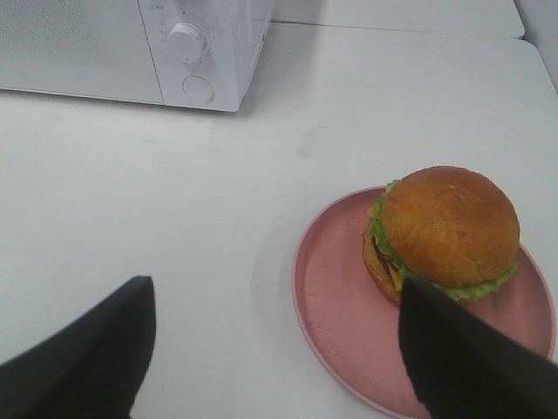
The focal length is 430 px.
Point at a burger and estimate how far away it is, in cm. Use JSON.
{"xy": [445, 226], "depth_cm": 30.9}
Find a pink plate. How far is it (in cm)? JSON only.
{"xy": [347, 319], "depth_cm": 36.3}
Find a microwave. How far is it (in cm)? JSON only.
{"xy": [173, 52], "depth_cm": 45.4}
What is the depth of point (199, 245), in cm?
41.5
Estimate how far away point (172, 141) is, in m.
0.512
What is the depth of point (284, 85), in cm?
58.4
